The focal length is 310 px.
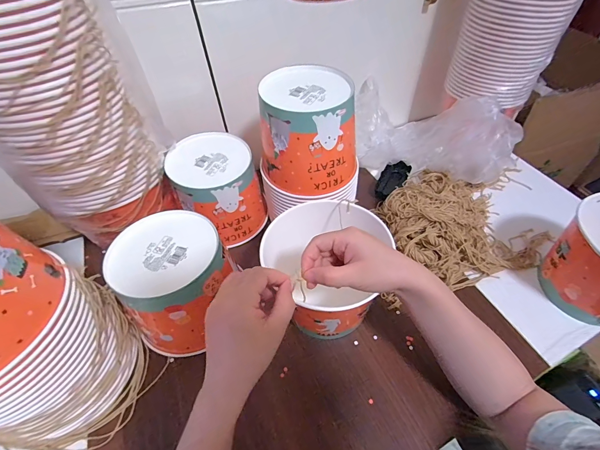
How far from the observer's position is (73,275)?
0.35 meters

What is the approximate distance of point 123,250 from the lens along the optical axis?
0.40 metres

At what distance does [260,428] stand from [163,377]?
14.7 centimetres

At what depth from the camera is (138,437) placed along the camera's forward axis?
37.7 centimetres

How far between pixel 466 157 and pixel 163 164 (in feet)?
1.66

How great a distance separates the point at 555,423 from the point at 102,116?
0.56 metres

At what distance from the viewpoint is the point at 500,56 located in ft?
1.78

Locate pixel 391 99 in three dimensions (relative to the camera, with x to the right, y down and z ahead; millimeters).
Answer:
(227, -309, 732)

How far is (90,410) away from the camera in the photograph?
0.39m

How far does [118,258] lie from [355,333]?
1.077ft

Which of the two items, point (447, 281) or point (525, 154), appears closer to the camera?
point (447, 281)

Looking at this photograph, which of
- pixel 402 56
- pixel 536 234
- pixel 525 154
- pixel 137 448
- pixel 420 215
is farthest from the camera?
pixel 525 154

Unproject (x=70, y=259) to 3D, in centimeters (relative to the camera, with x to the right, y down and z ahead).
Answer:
(-38.3, 5.8, 54.8)

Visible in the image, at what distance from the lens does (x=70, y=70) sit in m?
0.32

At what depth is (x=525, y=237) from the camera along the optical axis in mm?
548

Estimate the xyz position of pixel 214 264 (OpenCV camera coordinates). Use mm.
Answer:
(-103, 48, 386)

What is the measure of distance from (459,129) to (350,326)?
398mm

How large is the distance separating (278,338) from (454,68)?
0.63 m

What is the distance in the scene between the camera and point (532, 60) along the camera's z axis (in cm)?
52.5

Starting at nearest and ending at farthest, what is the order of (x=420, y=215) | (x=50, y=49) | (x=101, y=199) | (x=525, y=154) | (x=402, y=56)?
(x=50, y=49) < (x=101, y=199) < (x=420, y=215) < (x=402, y=56) < (x=525, y=154)

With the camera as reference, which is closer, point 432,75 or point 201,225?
point 201,225

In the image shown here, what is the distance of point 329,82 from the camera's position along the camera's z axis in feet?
1.44

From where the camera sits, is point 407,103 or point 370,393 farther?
point 407,103
